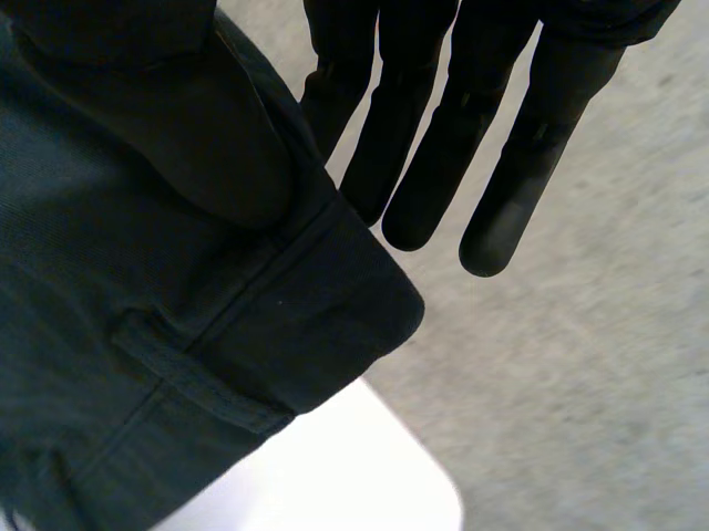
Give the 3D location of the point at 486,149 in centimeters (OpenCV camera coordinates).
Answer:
(19.4, -16.0, 62.1)

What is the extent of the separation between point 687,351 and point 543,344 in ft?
0.581

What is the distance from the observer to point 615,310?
0.595 meters

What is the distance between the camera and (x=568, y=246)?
603 millimetres

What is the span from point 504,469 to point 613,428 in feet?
0.559

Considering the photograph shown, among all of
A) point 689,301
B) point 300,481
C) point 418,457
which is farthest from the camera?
point 418,457

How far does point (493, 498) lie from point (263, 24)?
0.847 m

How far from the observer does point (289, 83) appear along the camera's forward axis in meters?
0.702

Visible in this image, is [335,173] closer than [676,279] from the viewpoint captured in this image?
No

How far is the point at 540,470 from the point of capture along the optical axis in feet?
2.161

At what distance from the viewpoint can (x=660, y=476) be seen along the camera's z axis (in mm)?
604

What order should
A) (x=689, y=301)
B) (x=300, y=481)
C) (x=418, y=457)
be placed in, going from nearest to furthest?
(x=300, y=481) → (x=689, y=301) → (x=418, y=457)

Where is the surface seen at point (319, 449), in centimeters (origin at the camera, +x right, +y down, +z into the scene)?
(-3.8, 22.9, 52.9)

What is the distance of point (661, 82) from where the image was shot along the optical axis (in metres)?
0.543

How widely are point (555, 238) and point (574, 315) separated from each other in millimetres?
113

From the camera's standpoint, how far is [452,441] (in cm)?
69.8

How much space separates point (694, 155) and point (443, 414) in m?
0.496

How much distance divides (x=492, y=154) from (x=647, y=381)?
379mm

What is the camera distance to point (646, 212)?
56.8cm

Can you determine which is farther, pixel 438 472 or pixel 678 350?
pixel 438 472

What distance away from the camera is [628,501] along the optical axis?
2.043 feet

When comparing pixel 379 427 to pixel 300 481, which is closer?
pixel 300 481

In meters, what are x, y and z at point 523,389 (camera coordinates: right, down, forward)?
(0.258, 0.192, 0.650)
